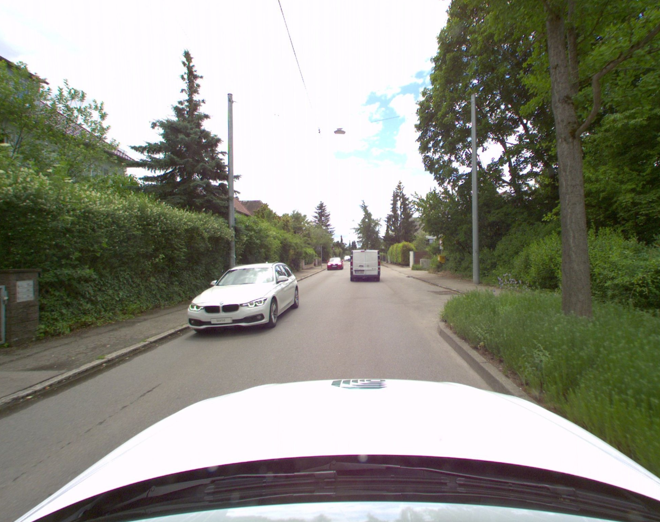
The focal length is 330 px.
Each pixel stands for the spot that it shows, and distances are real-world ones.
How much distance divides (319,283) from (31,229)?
1447cm

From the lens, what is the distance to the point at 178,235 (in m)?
11.3

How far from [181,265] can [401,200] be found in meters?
55.1

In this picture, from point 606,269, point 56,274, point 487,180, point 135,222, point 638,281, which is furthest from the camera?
point 487,180

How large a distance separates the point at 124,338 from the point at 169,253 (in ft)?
14.3

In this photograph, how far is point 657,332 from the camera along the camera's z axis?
2.94 m

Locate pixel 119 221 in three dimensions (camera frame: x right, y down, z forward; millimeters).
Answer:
(-5201, -981, 8698)

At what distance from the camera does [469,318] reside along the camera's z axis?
16.5 feet

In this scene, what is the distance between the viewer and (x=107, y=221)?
8.19m

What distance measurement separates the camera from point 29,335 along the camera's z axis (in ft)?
21.7

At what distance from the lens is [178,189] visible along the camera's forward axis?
1526cm

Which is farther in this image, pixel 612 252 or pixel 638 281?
pixel 612 252

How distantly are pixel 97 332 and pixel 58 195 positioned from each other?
286cm

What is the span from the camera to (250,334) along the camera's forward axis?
6978 mm

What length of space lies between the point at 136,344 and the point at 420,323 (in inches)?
222

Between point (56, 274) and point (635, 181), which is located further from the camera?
point (635, 181)

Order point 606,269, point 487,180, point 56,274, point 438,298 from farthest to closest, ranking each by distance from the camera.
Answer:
point 487,180 > point 438,298 > point 606,269 > point 56,274

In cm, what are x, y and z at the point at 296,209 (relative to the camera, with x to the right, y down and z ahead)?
(-511, -821, 5408)

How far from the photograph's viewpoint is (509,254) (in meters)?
14.3

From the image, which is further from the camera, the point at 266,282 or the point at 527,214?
the point at 527,214

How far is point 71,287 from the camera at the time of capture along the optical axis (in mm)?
7652

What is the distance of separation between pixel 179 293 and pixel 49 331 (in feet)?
16.1

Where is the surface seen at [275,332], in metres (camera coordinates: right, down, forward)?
(-1.08, 1.46, 6.97)
